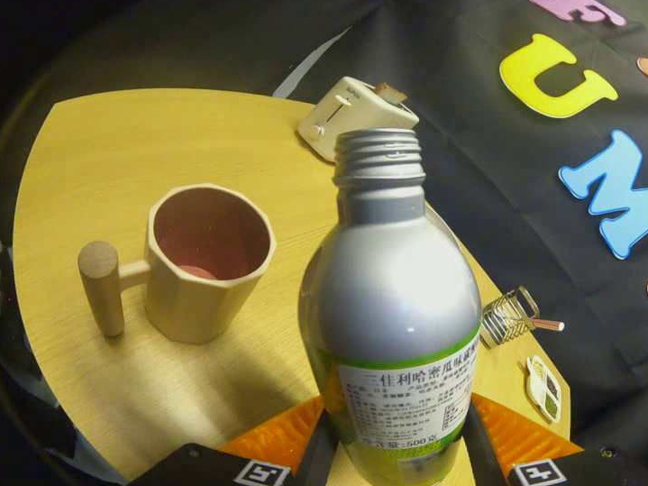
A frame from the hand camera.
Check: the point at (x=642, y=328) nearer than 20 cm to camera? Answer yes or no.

No

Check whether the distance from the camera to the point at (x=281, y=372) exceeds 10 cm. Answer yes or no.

Yes

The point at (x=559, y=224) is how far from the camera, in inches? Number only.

24.2

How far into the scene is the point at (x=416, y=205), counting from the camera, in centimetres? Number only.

8.6

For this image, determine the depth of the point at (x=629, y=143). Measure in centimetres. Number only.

44.2

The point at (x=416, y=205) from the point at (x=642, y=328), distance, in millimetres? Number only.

974

